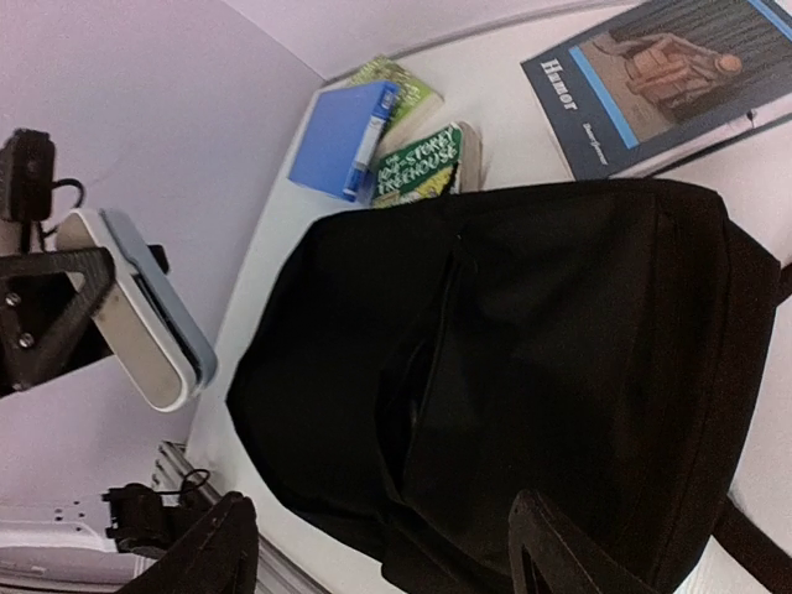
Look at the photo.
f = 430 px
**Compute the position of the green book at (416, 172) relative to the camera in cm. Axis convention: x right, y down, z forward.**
(3.1, -13.5, 44.5)

